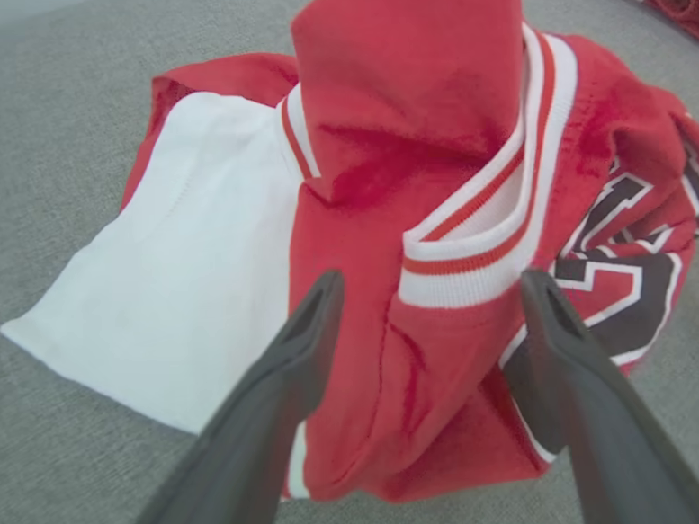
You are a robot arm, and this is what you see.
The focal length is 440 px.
Depth to the garment at (410, 108), please. Use centimetres. Digits only. Answer: 12.6
Depth to the spot at (255, 3), please. Use centimetres. Digits only. Answer: 29.4
Depth to the spot at (612, 12), please. Use centimetres. Digits only. Answer: 30.6
Depth to the spot at (385, 33), please. Use centimetres. Digits only. Answer: 12.1
Depth to the spot at (631, 94), please. Use centimetres. Digits only. Answer: 12.5
Depth to the spot at (404, 50), please. Use centimetres. Digits only. Answer: 12.1
Judging from the image, how far is the garment at (410, 108) from the spot at (385, 33)? Use centimetres. Digits only. Answer: 2.1
